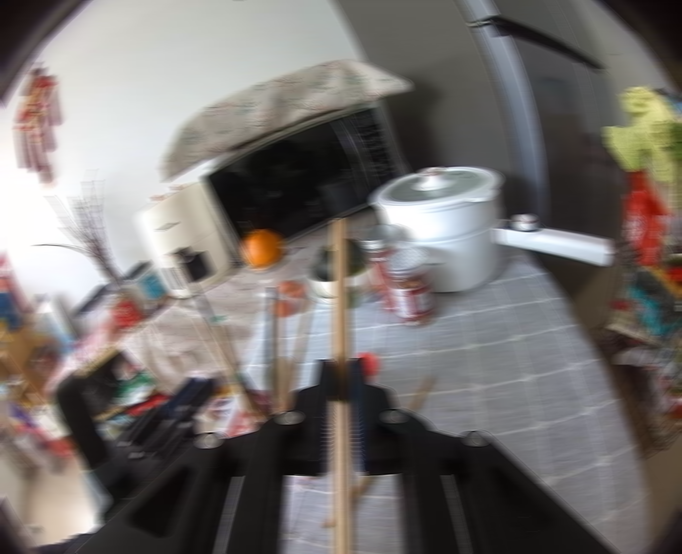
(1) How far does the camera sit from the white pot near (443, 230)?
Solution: 0.358m
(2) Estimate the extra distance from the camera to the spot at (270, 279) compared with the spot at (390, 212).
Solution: 0.136m
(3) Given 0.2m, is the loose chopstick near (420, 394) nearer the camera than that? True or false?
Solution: False
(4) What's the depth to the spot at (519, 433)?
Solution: 0.215m
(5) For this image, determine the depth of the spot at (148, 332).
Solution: 0.623m
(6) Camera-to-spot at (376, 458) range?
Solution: 0.066m
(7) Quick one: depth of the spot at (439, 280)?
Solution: 0.417m
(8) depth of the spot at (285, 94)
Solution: 0.427m
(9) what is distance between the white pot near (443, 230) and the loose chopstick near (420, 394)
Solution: 0.233m
